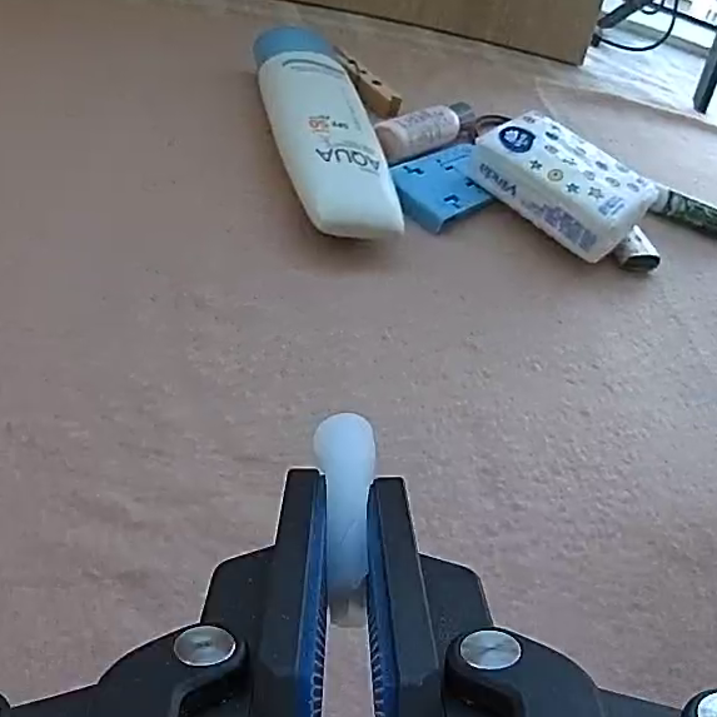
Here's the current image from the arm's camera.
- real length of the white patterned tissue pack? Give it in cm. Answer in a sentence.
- Tip to tip, the white patterned tissue pack measures about 7.8 centimeters.
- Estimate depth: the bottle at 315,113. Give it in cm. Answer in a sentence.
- The bottle at 315,113 appears at a camera distance of 31.3 centimeters.
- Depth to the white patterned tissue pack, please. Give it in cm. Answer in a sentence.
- From the lens, the white patterned tissue pack is about 32.8 centimeters away.
